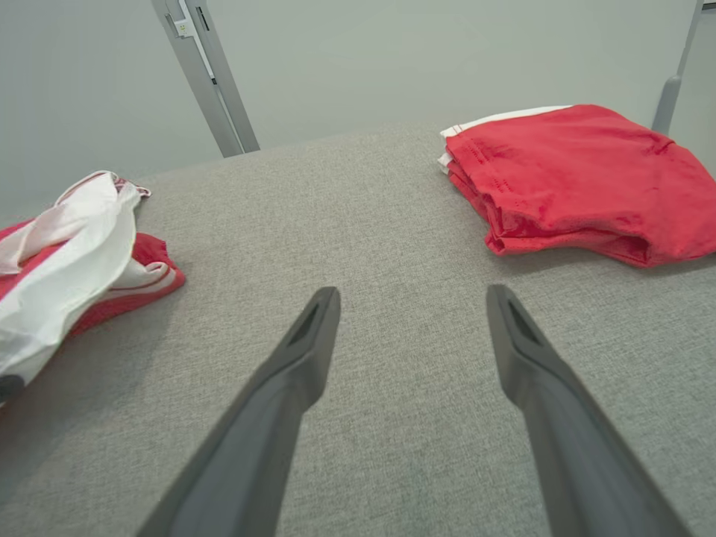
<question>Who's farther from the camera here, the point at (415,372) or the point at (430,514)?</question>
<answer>The point at (415,372)</answer>
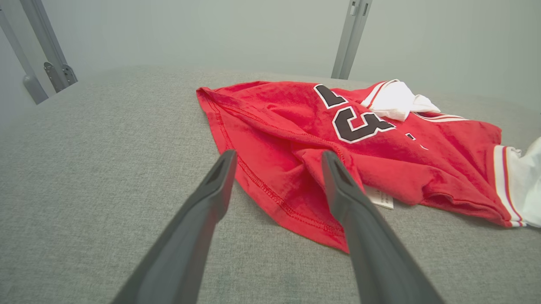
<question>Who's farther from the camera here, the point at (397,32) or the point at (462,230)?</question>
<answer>The point at (397,32)</answer>
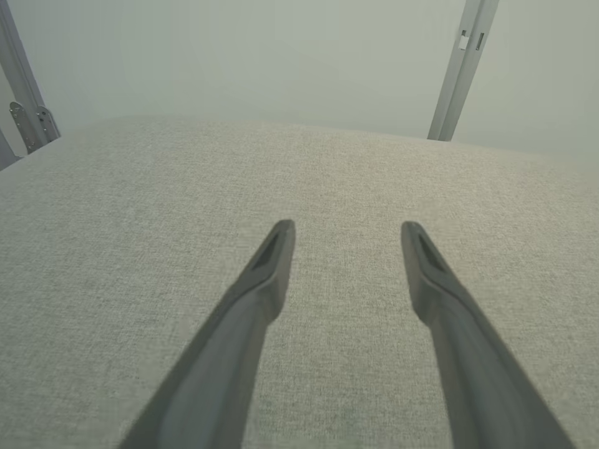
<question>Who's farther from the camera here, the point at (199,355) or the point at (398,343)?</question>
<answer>The point at (398,343)</answer>
